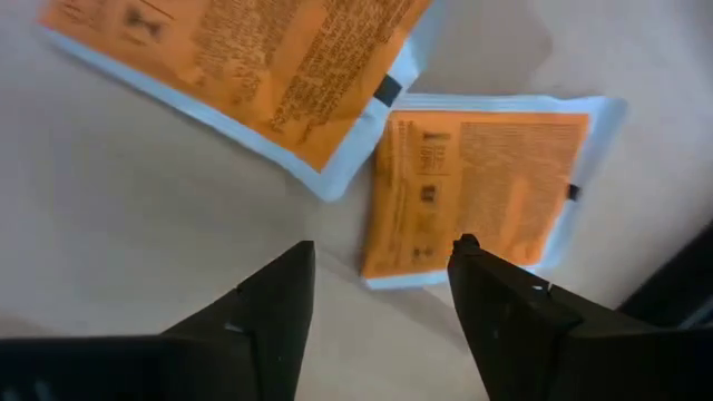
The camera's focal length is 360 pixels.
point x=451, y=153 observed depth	11.4 centimeters
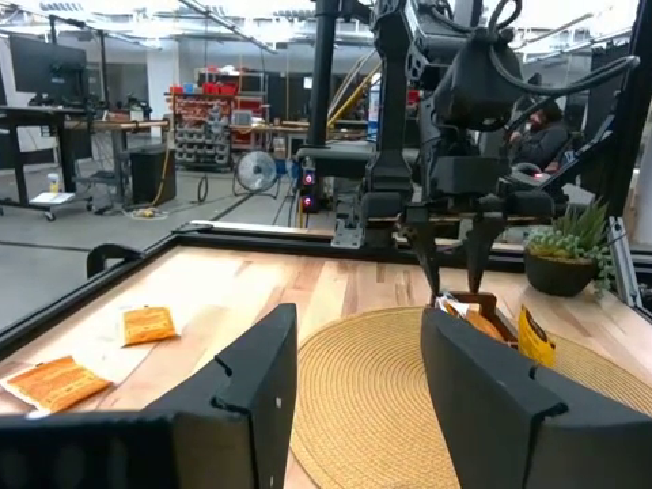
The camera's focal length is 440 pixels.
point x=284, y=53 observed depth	476.2 centimeters
